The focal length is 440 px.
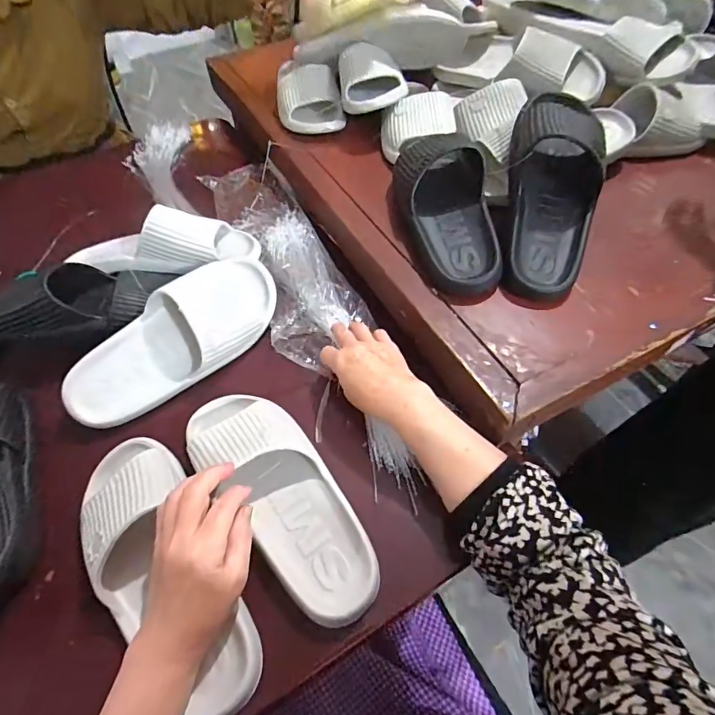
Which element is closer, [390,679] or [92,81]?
[390,679]

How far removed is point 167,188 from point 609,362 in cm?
74.3

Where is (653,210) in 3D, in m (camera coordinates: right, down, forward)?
(0.398, -0.197, 0.585)

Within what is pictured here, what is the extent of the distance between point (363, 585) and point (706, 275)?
53.1cm

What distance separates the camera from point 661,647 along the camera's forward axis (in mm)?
265

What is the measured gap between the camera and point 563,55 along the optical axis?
2.219ft

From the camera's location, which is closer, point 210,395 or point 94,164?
point 210,395

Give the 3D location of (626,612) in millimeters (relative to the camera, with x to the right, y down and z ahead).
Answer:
(180, 170, 292)

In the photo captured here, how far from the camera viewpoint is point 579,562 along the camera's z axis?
336 millimetres

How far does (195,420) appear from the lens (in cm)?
49.2

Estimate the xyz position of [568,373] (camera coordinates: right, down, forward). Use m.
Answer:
(0.216, 0.016, 0.445)

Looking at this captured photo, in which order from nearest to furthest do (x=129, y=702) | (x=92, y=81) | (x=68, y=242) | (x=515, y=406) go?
(x=129, y=702), (x=515, y=406), (x=68, y=242), (x=92, y=81)

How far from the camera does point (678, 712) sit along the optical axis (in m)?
0.215

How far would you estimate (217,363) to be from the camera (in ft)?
1.733

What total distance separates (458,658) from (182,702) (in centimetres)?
39.0

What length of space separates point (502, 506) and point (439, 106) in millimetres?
593

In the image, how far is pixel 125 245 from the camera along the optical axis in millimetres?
682

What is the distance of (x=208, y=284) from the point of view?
529 millimetres

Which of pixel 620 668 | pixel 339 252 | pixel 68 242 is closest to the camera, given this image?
pixel 620 668

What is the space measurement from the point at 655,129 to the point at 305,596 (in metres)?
0.766

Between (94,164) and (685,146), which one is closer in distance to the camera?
(685,146)

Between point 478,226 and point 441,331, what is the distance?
16.1cm

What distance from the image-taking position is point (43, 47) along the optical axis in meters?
0.840
